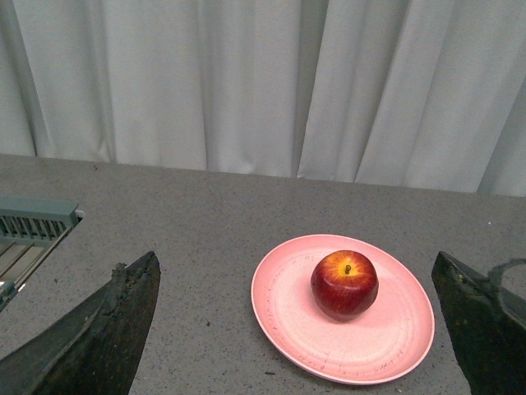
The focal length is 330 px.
Q1. Seen from the wrist camera, if a straight sideways move brings the gripper against the apple, which side of the apple, right or left, gets touched?
A1. left

Q2. Which half of the photo, left or right, would you crop off to get rid of the apple?
A2. right

